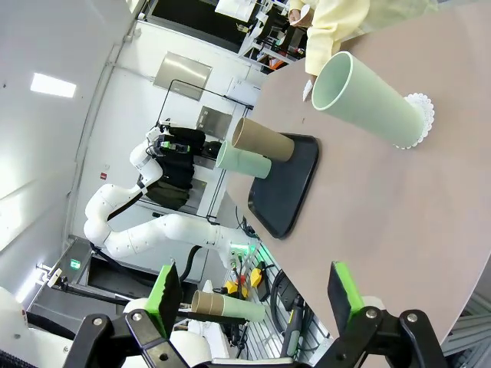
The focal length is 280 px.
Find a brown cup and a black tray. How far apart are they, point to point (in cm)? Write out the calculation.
Brown cup: pixel (253, 137), depth ≈ 69.2 cm
Black tray: pixel (277, 195), depth ≈ 75.8 cm
Gap in the image plane ≈ 16.2 cm
Depth gap = 75.8 - 69.2 = 6.6 cm
Distance = √(gap in the image plane² + depth gap²) = √(16.2² + 6.6²) = 17.5 cm
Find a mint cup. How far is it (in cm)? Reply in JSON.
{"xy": [348, 92], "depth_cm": 29.1}
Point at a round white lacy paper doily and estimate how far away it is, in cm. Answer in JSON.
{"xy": [418, 100], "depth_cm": 36.0}
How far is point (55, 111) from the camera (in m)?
2.635
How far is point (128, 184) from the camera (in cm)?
434.9
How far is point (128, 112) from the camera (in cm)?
406.2
